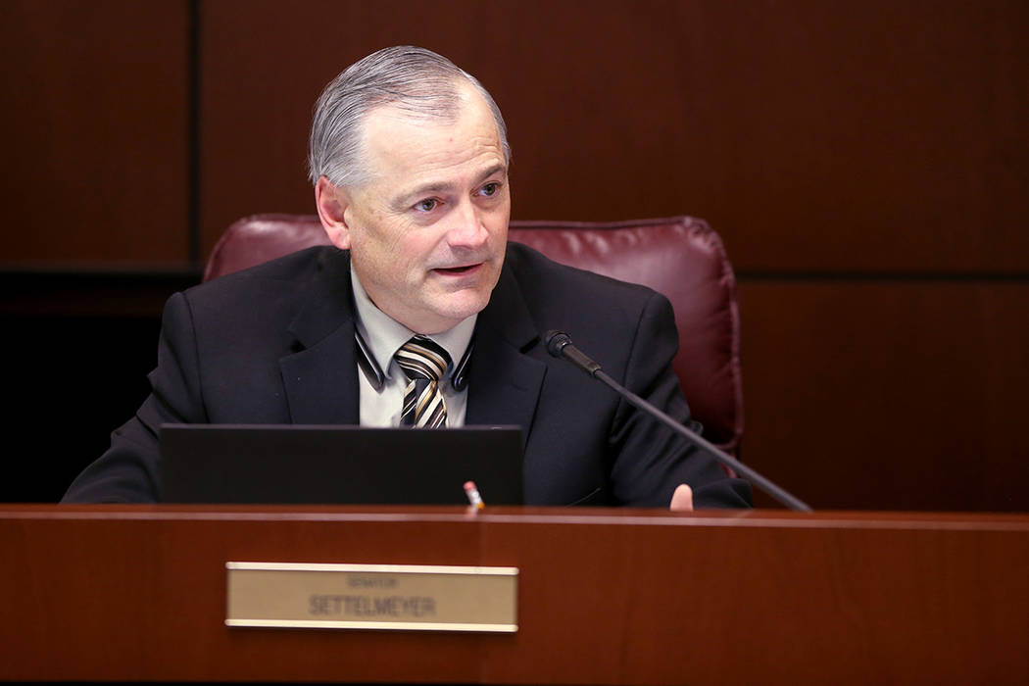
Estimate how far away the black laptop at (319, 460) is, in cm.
522.0
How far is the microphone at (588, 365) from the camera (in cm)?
535.7
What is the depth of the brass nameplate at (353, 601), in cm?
511.2
